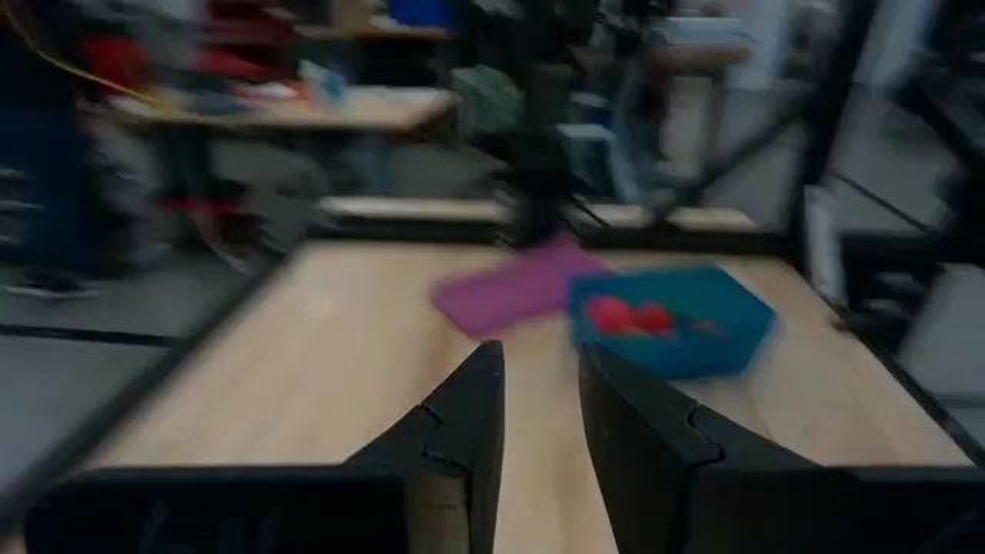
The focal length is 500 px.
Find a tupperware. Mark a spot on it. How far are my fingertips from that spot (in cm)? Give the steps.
Where the fingertips would meet: pixel (542, 369), depth ≈ 11.0 cm
Tupperware: pixel (676, 320), depth ≈ 55.2 cm
Ahead = object depth − fingertip depth = 55.2 − 11.0 = 44.2 cm
Right of the fingertips ≈ 19.0 cm
Down from the fingertips ≈ 2.4 cm
Total distance = √(ahead² + right² + down²) = √(44.2² + 19.0² + 2.4²) = 48.2 cm
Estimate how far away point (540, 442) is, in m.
0.427
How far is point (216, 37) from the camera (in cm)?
410.5
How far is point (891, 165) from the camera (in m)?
3.506
